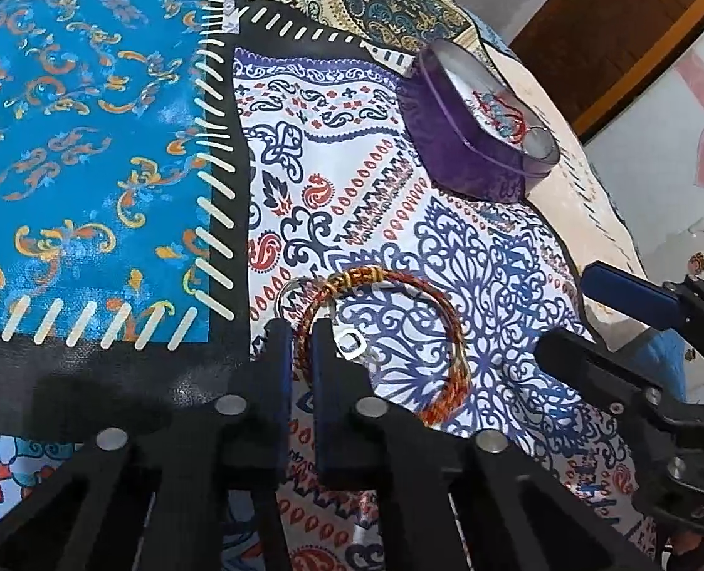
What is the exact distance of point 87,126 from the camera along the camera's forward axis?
0.106m

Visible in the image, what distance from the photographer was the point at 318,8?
0.189 metres

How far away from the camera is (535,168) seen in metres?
0.173

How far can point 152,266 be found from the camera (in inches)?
3.94

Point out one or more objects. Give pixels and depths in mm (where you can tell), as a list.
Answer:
- patterned bedspread [21,132]: 90 mm
- small silver ring [280,296]

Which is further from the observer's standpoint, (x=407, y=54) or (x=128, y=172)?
(x=407, y=54)

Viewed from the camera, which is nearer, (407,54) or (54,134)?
(54,134)

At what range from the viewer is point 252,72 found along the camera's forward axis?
157 mm

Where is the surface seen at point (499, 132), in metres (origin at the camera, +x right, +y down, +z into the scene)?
(0.086, -0.083, 0.194)

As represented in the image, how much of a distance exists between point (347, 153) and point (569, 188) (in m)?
0.196

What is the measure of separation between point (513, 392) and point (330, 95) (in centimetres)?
16.0

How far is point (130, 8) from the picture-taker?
0.487ft

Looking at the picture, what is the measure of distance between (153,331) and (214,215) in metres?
0.043

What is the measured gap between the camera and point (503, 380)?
14.7 cm

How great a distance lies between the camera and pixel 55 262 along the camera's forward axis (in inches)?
3.29

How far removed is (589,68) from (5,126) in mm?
2135

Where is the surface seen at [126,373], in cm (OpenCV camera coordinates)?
(-6.1, 2.6, 9.1)
